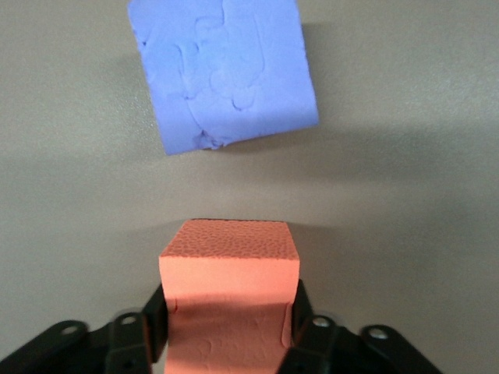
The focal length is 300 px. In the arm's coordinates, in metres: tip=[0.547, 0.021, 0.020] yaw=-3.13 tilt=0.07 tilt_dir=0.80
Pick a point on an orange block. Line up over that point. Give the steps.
Orange block: pixel (230, 284)
Spot straight below the gripper: (233, 304)
Gap right in the picture ~ 0.003 m
Gap up in the picture ~ 0.026 m
Picture right, in the arm's axes = (cos(yaw), sin(yaw)) = (cos(-3.13), sin(-3.13)) = (-1.000, -0.012)
Picture up, in the arm's axes = (-sin(yaw), cos(yaw)) = (0.012, -1.000)
Move = gap right * picture right + gap up * picture up = 0.003 * (-1.000, -0.012) + 0.026 * (0.012, -1.000) = (-0.003, -0.026) m
Target = tip + move = (0.547, 0.021) + (-0.003, -0.026) = (0.544, -0.005) m
Distance to move = sqrt((-0.003)**2 + (-0.026)**2) = 0.026 m
Already lined up (within 0.02 m)? 0.026 >= 0.02, so no
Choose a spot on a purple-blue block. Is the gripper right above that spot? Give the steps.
Purple-blue block: pixel (227, 70)
Spot straight below the gripper: (233, 304)
Gap right in the picture ~ 0.005 m
Gap up in the picture ~ 0.113 m
Picture right, in the arm's axes = (cos(yaw), sin(yaw)) = (cos(-3.13), sin(-3.13)) = (-1.000, -0.012)
Picture up, in the arm's axes = (-sin(yaw), cos(yaw)) = (0.012, -1.000)
Move = gap right * picture right + gap up * picture up = 0.005 * (-1.000, -0.012) + 0.113 * (0.012, -1.000) = (-0.004, -0.113) m
Target = tip + move = (0.547, 0.021) + (-0.004, -0.113) = (0.543, -0.092) m
Distance to move = sqrt((-0.004)**2 + (-0.113)**2) = 0.113 m
Lined up (within 0.02 m)? 0.113 >= 0.02, so no
